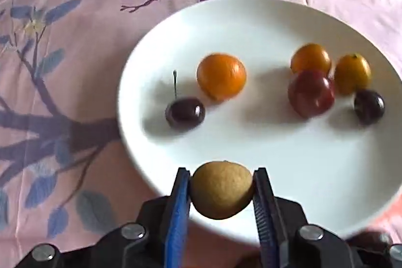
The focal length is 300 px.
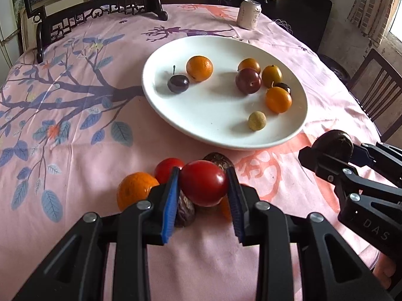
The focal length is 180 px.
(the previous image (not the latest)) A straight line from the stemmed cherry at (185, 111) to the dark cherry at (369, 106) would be 15.7 cm long.
